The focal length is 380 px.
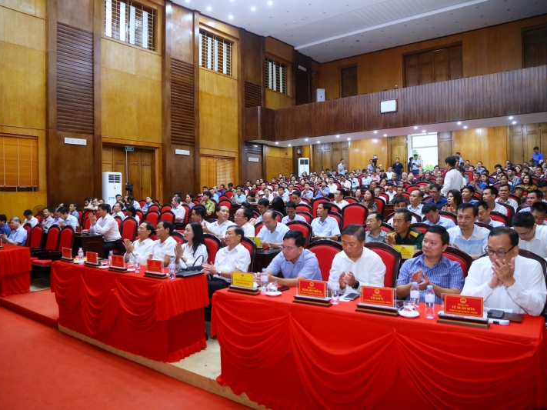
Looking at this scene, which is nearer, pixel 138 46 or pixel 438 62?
pixel 138 46

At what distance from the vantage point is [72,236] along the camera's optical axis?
5.48 metres

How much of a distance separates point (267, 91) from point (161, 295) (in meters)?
13.0

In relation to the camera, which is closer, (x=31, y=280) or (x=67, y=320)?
(x=67, y=320)

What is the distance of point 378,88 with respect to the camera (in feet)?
53.0

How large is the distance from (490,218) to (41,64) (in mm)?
9472

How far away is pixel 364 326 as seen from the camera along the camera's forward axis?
181cm

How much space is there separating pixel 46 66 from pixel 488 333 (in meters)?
10.1

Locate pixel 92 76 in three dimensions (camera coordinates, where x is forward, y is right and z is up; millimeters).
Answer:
(9490, -4484, 3185)

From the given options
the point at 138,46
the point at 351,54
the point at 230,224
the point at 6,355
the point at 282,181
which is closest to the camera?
the point at 6,355

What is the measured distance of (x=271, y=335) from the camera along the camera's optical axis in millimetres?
2105

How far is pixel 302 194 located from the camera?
9.17 m

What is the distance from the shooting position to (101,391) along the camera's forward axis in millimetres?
2538

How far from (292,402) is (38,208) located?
8572 millimetres

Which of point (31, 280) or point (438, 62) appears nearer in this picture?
point (31, 280)

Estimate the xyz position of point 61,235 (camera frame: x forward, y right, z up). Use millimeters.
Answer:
(5662, -3141, -456)

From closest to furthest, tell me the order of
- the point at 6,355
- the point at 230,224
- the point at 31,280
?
1. the point at 6,355
2. the point at 230,224
3. the point at 31,280

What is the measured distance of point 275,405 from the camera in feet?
6.86

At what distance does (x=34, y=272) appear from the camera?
604 cm

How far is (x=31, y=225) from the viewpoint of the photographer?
6735mm

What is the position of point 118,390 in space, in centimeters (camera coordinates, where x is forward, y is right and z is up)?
(254, -103, -123)

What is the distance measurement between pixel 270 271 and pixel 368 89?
15.1 meters

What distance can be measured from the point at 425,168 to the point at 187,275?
14370 millimetres
